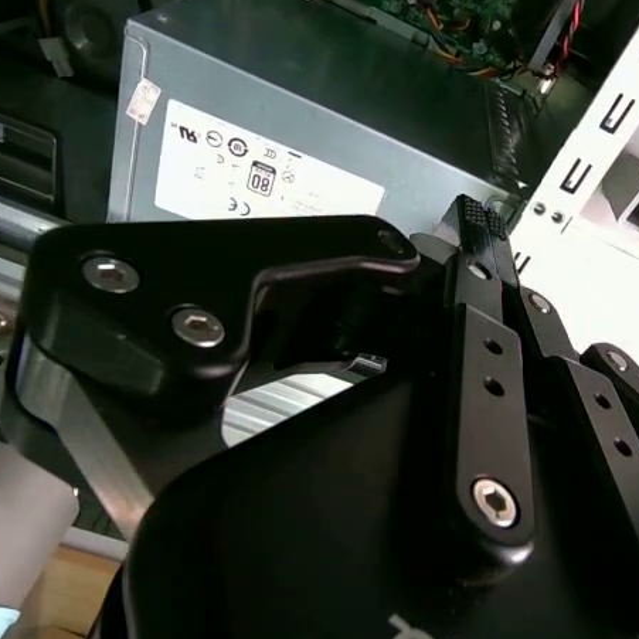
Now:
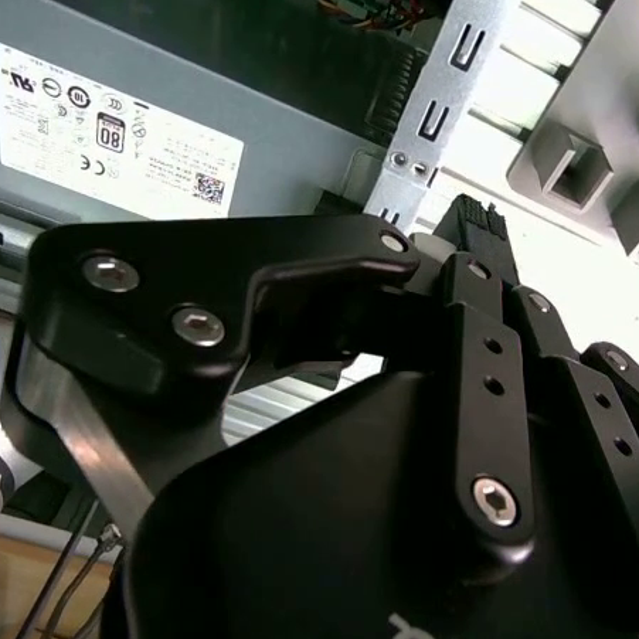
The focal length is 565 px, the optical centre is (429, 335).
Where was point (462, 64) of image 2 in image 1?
[609, 127]
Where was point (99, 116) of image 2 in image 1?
[254, 164]
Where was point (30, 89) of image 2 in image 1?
[194, 141]
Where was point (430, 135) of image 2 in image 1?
[570, 188]
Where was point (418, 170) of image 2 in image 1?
[554, 219]
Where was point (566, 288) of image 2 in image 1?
[629, 315]
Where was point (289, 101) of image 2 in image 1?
[432, 152]
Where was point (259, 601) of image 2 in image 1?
on the gripper
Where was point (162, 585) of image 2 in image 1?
on the gripper
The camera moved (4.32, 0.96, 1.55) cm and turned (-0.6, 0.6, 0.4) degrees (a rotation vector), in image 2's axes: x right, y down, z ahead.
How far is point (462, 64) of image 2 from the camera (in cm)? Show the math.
Match in image 1: (609, 127)
Lens distortion: small
With the camera's turn undone = (609, 127) rotated by (0.6, -0.6, -0.4) degrees = (602, 120)
Shift in x = 602 − 462 = 140 px
Pixels from centre = 602 − 429 = 173 px
Depth = (focal length × move right − pixels from centre × move ahead) ÷ shift = (565 × 4.32 − 173 × 1.55) ÷ 140 = (2440.8 − 268.15) ÷ 140 = 2172.65 ÷ 140 = 15.5 cm
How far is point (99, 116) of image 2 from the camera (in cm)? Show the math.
Match in image 1: (254, 164)
Lens distortion: small
With the camera's turn undone = (254, 164) rotated by (0.6, -0.6, -0.4) degrees = (246, 158)
Shift in x = 246 − 99 = 147 px
Pixels from centre = 246 − 429 = -183 px
Depth = (focal length × move right − pixels from centre × move ahead) ÷ shift = (565 × 4.32 − (-183) × 1.55) ÷ 147 = (2440.8 − (-283.65)) ÷ 147 = 2724.45 ÷ 147 = 18.5 cm
